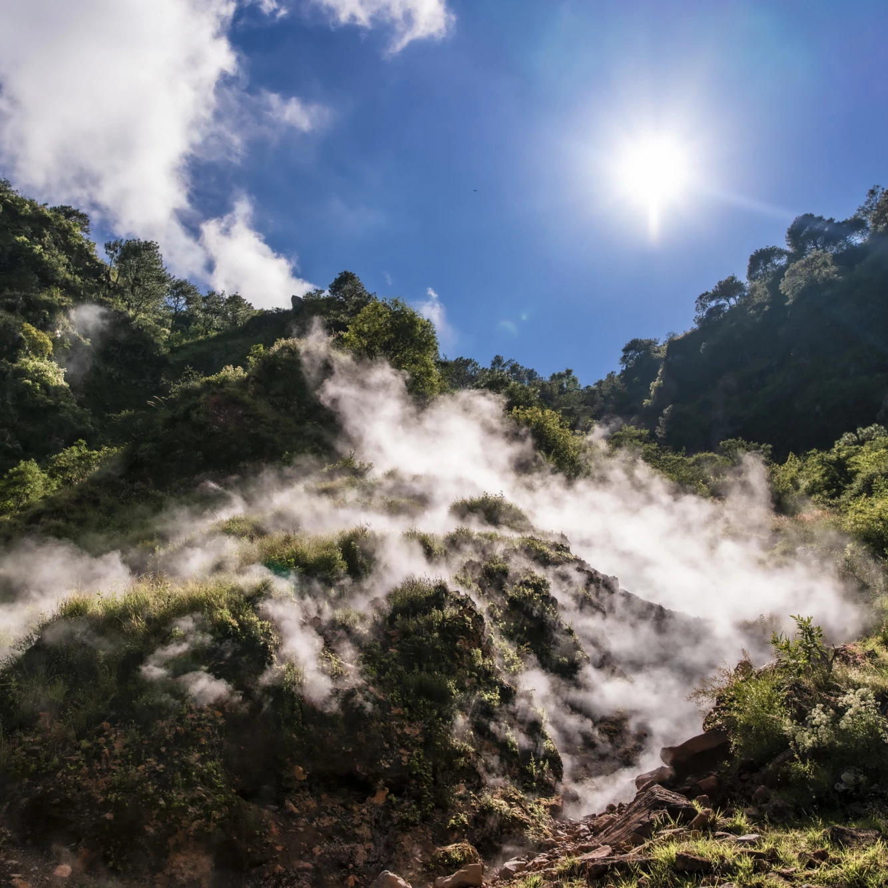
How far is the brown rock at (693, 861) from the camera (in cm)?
412.5
